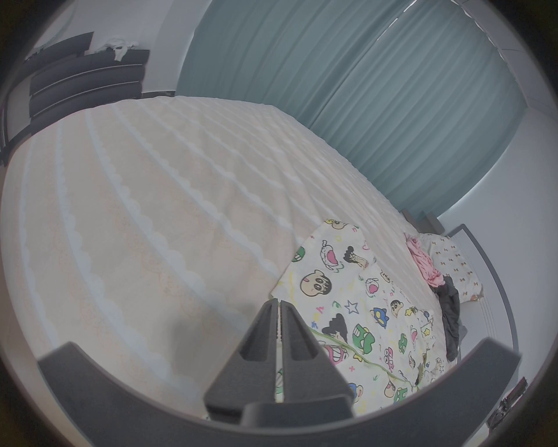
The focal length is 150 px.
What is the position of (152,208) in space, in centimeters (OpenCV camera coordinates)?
(-14.9, -1.8, 14.5)

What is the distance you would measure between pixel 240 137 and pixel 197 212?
285 mm

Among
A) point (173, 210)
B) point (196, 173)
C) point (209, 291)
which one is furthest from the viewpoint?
point (196, 173)

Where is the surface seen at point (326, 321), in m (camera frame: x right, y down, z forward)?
(0.062, 0.126, 0.167)

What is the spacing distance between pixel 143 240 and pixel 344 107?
57.52 inches

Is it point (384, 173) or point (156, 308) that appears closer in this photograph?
point (156, 308)

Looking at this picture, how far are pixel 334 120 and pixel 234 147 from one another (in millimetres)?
1172

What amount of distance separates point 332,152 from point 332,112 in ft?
1.615

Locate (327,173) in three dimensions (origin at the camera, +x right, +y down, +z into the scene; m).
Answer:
(0.183, -0.191, 0.540)

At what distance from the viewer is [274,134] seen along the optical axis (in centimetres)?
51.0

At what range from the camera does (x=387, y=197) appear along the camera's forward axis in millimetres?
1309

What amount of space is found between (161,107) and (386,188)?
1692mm

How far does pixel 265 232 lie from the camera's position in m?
0.213

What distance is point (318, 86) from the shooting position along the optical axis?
93.2 centimetres

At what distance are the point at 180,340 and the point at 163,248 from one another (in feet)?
0.293

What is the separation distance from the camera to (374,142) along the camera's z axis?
1.069m

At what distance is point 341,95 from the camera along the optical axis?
3.061 feet

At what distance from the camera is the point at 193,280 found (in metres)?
0.130

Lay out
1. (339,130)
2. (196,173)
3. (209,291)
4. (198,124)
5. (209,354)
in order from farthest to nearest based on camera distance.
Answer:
1. (339,130)
2. (198,124)
3. (196,173)
4. (209,291)
5. (209,354)

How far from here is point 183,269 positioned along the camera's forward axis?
0.429ft

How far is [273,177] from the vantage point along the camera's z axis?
314 mm

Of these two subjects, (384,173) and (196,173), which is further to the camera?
(384,173)

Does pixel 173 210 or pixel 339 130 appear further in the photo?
pixel 339 130
